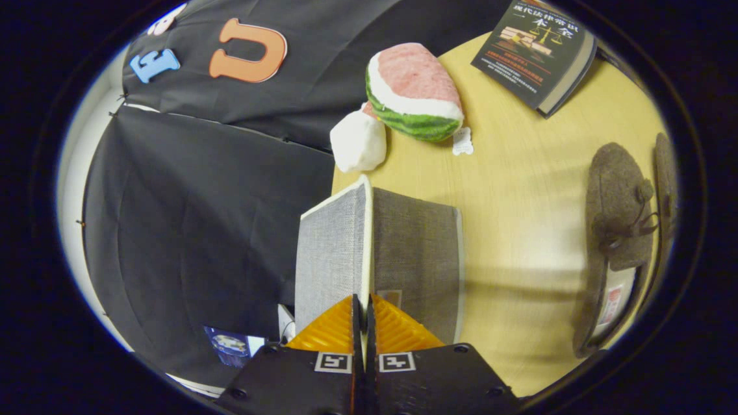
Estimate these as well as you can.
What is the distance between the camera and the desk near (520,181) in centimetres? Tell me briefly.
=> About 22.2cm from the camera.
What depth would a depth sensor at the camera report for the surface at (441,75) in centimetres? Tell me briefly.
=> Approximately 26.0cm.
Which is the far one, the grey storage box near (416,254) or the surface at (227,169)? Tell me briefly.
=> Looks like the surface at (227,169).
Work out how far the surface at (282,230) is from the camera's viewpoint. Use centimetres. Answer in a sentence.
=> Its depth is about 95.2cm.
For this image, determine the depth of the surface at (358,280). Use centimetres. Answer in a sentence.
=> Its depth is about 15.2cm.
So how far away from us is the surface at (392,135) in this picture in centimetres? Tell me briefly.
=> Depth: 47.1cm.
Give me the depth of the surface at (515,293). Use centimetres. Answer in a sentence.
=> It's about 19.1cm away.
